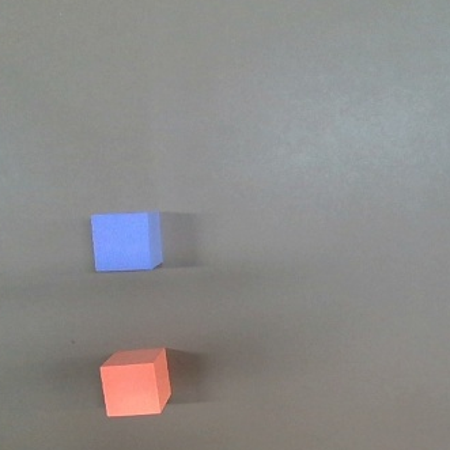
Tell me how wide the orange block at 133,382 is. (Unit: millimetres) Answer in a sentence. The estimated width of the orange block at 133,382 is 78 millimetres.
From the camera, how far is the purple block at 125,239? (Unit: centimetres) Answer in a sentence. The purple block at 125,239 is at a depth of 55.8 centimetres.
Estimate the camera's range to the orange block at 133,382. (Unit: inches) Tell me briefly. The depth of the orange block at 133,382 is 23.3 inches.
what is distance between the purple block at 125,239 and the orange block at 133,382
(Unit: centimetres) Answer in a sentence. The distance separating the purple block at 125,239 and the orange block at 133,382 is roughly 16.1 centimetres.
